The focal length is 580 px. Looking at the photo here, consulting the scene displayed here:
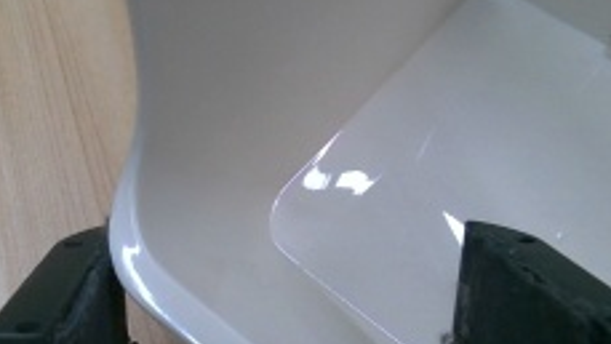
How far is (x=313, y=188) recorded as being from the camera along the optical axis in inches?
6.34

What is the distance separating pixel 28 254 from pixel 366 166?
0.309ft

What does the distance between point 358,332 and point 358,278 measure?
14mm

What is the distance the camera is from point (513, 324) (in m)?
0.086

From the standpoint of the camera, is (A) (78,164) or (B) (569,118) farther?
(B) (569,118)

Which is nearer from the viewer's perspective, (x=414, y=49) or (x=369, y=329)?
(x=369, y=329)

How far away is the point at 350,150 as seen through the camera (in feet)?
0.553

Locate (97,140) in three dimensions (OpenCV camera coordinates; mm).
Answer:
(-59, -9, 161)

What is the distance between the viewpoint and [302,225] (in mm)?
154

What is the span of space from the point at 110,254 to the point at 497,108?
0.444 feet

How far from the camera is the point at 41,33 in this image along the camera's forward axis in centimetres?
17.9

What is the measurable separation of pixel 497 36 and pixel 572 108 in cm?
3.3

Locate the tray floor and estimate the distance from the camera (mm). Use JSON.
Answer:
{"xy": [534, 156], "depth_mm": 175}

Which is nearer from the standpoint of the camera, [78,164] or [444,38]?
[78,164]

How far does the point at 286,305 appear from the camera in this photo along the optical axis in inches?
5.33

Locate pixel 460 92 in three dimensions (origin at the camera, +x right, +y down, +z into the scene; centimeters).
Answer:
(4.6, -2.4, 18.4)

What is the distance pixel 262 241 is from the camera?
5.83 inches

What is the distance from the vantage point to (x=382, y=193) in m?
0.162
